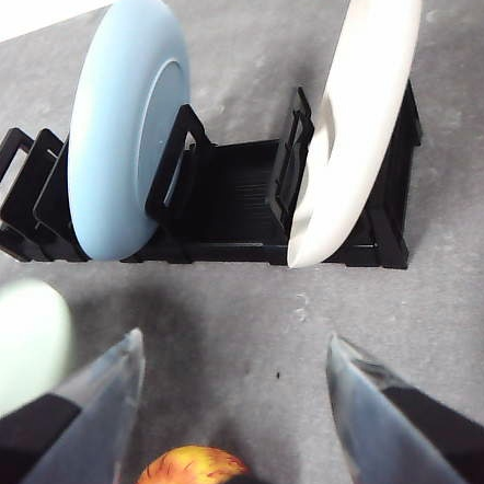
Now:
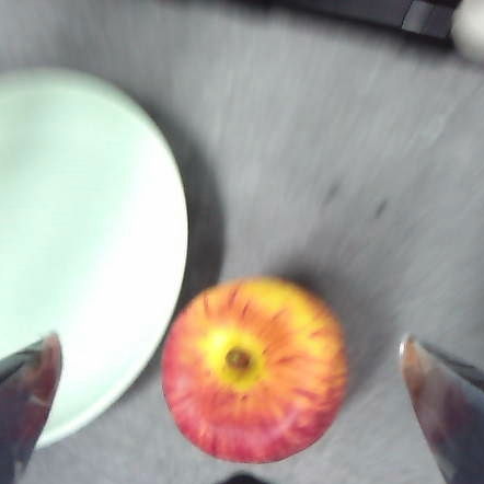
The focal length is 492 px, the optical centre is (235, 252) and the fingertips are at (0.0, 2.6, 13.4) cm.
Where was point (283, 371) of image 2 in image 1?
out of view
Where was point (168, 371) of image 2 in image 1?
out of view
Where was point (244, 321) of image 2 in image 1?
[169, 477]
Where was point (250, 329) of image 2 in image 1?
[172, 481]
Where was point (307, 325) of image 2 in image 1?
[205, 470]
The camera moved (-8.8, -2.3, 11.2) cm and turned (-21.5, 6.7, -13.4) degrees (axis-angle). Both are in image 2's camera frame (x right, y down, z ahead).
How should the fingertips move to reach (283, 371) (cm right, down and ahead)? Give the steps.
Same point in image 1: out of view, so can't triangulate
Depth by eye ≈ 16.9 cm
Right of the camera = (x - centre x) × depth / focal length = (283 - 235) × 16.9 / 492 = 1.6 cm
Down from the camera = (y - centre y) × depth / focal length = (371 - 252) × 16.9 / 492 = 4.1 cm
Offset = (right, down, depth) - fingertips = (1.6, 4.1, 16.9) - (0.0, 2.6, 13.4) = (1.6, 1.5, 3.5) cm
If I closed now, would that point be between the fingertips? no
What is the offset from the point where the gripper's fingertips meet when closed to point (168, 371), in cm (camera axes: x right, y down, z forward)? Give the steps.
Same point in image 1: out of view, so can't triangulate
Depth by eye ≈ 18.7 cm
Right of the camera = (x - centre x) × depth / focal length = (168 - 235) × 18.7 / 492 = -2.5 cm
Down from the camera = (y - centre y) × depth / focal length = (371 - 252) × 18.7 / 492 = 4.5 cm
Offset = (right, down, depth) - fingertips = (-2.5, 4.5, 18.7) - (0.0, 2.6, 13.4) = (-2.5, 1.9, 5.3) cm
If I closed now, would that point be between the fingertips? no
